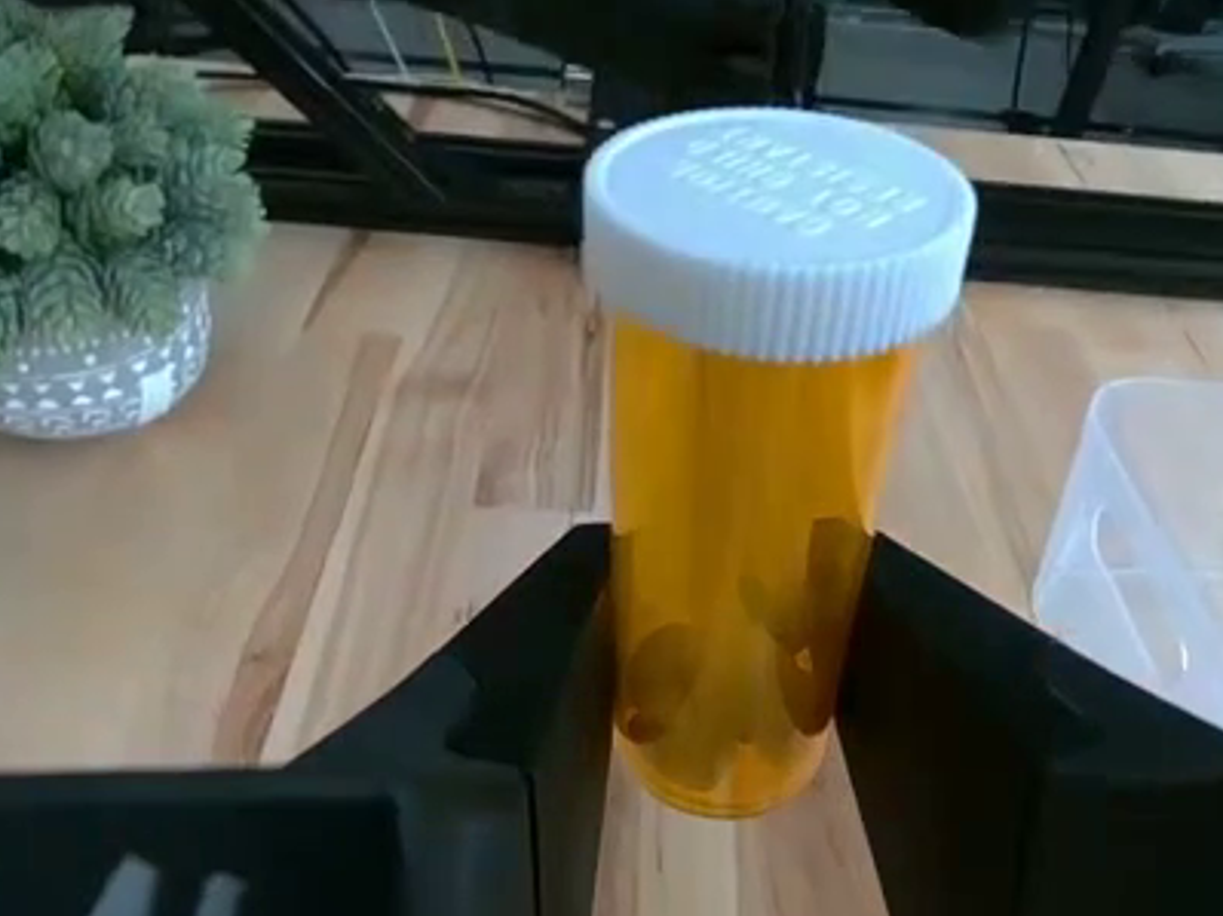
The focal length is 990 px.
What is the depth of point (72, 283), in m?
0.29
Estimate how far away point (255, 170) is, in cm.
48.2
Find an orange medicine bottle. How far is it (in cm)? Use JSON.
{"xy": [777, 219], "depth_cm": 7.1}
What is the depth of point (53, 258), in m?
0.29
